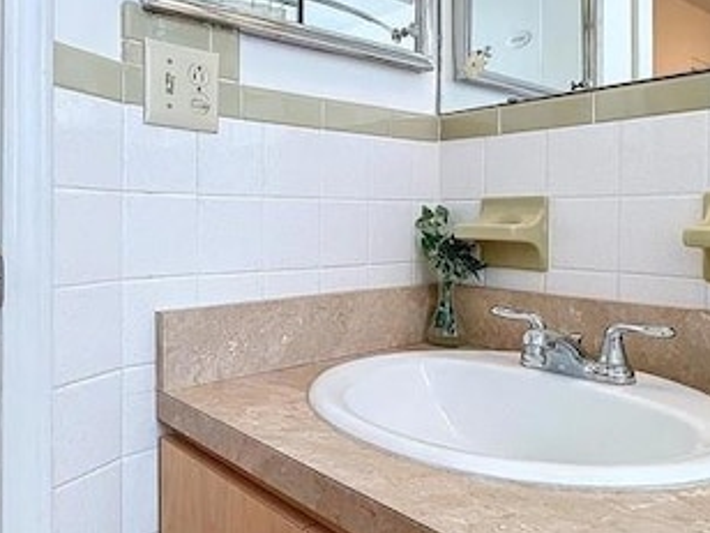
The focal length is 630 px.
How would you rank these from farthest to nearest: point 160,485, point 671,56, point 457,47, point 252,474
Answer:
point 457,47 > point 671,56 > point 160,485 > point 252,474

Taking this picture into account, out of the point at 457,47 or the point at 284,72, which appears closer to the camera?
the point at 284,72

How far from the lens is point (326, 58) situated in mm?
989

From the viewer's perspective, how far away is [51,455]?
2.23ft

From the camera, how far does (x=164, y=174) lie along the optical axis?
2.56ft

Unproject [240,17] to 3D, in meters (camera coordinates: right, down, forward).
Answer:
(-0.16, -0.35, 0.85)

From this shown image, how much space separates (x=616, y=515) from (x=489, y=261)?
0.67 meters

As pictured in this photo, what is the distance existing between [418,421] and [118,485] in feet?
1.36

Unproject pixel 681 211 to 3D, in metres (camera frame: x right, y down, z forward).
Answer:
(0.44, -0.08, 0.92)

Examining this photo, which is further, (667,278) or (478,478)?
(667,278)

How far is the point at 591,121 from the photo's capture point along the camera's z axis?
0.99 metres

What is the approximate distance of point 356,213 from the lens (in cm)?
105

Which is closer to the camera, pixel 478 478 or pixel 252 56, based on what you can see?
pixel 478 478

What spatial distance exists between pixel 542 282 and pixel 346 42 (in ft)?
1.64

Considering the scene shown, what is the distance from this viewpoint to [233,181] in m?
0.87

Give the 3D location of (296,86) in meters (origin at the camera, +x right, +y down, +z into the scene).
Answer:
(-0.10, -0.28, 0.95)

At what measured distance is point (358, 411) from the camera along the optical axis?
0.81m

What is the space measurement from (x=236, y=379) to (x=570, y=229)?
56cm

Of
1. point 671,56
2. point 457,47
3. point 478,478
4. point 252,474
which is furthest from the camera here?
point 457,47

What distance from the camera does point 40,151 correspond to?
2.07ft

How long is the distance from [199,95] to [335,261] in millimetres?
357

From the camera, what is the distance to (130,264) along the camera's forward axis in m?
0.76

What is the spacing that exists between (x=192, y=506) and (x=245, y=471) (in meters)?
0.13
